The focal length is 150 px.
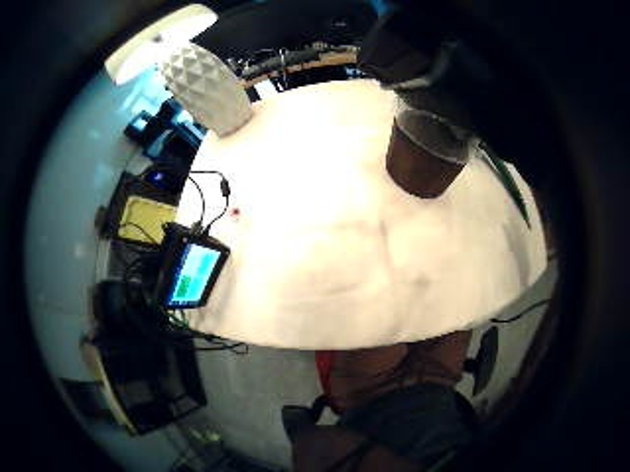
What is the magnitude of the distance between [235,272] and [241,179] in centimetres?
19.2

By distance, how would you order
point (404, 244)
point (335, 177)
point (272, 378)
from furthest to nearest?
point (272, 378), point (335, 177), point (404, 244)

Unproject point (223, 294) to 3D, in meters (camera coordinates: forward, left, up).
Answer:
(0.260, 0.083, -0.096)

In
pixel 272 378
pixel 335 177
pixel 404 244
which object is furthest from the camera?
pixel 272 378

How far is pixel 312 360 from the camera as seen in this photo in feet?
2.755

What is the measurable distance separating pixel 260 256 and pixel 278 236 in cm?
4.3

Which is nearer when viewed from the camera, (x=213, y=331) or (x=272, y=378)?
(x=213, y=331)

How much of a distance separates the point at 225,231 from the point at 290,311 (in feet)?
0.618

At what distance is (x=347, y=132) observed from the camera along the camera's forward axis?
9.08 inches

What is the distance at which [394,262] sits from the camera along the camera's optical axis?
0.518ft

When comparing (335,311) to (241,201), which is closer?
(335,311)

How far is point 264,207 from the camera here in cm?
26.5

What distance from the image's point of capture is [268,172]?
0.283m

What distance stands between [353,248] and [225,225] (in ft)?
0.754

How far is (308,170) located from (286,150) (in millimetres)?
76

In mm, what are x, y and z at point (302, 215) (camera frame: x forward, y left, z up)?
(231, -49, 39)

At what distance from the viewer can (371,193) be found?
19.1 centimetres

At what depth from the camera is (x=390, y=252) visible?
163 mm

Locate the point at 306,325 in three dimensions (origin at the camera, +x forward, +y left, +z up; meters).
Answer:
(0.190, -0.049, -0.116)

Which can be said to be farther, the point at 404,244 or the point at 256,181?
the point at 256,181

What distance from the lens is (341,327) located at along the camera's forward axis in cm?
16.9

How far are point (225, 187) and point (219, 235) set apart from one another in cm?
10.5

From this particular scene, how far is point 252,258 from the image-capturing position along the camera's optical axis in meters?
0.251
